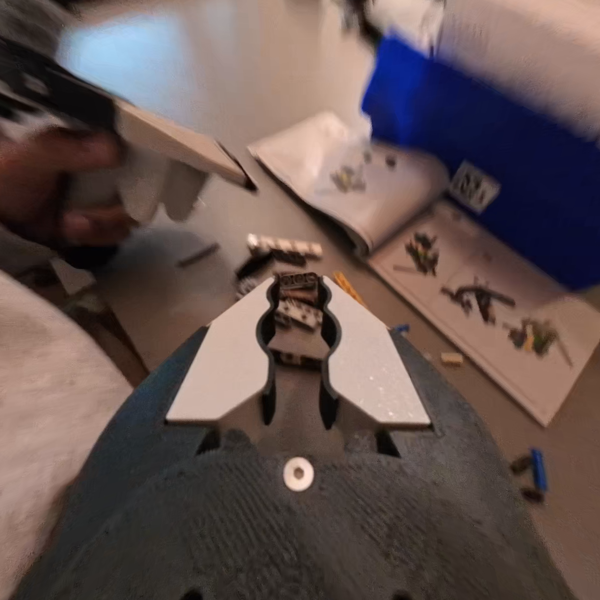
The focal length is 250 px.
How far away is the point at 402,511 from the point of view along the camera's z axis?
1.77 inches

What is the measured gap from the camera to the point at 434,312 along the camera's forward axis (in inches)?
8.65

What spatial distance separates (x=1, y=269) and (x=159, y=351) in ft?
0.397

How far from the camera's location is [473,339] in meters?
0.212

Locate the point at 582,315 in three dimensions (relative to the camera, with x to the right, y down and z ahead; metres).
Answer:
(0.253, 0.014, 0.226)

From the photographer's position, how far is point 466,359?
20.8 centimetres

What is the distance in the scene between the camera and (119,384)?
13.3cm

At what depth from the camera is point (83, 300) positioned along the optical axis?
0.703ft

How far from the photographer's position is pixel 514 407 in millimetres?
194

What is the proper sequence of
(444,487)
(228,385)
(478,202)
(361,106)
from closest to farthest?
(444,487)
(228,385)
(478,202)
(361,106)

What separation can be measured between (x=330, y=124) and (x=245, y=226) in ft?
0.622

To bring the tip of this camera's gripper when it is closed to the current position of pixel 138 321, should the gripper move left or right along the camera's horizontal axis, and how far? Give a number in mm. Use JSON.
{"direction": "left", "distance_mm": 132}

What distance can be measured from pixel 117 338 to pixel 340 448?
0.192m

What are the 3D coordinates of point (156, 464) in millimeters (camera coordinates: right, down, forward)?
(-31, 36, 55)

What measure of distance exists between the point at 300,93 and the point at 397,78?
16.3 centimetres

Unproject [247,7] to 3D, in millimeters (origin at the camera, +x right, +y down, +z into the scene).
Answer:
(-93, -515, 442)

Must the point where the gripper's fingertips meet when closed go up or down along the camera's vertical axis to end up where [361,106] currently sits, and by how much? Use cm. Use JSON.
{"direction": "up", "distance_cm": 20.3}

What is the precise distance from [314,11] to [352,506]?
27.05 inches

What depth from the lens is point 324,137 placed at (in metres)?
0.306

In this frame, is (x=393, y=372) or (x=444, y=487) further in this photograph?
(x=393, y=372)

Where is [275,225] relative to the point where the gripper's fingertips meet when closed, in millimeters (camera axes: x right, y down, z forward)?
(-25, -60, 101)

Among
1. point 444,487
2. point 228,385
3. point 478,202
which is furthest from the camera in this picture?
point 478,202

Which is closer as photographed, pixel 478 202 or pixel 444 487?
pixel 444 487

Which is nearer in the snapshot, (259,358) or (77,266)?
(259,358)

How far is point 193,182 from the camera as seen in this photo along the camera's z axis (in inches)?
6.96

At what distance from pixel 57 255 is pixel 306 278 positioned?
7.77 inches

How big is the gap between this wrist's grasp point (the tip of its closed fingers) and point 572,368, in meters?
0.238
